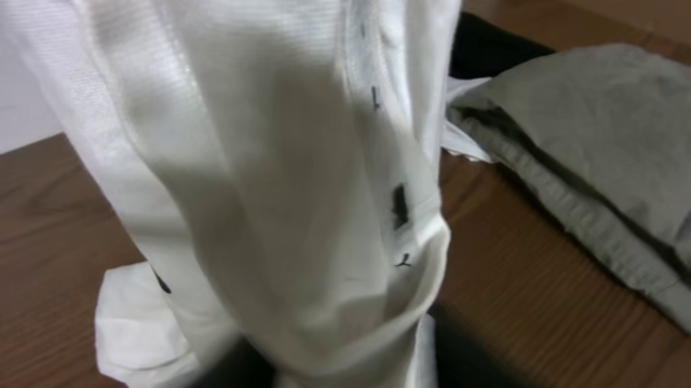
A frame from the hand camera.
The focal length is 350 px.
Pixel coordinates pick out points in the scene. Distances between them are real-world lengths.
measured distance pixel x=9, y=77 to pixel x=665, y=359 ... 605 millimetres
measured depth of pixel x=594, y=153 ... 277 millimetres
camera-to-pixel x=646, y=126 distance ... 283 millimetres
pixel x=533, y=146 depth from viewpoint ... 298 millimetres
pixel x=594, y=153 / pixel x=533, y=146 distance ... 44 millimetres
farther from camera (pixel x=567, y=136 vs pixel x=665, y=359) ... Pixel x=567, y=136
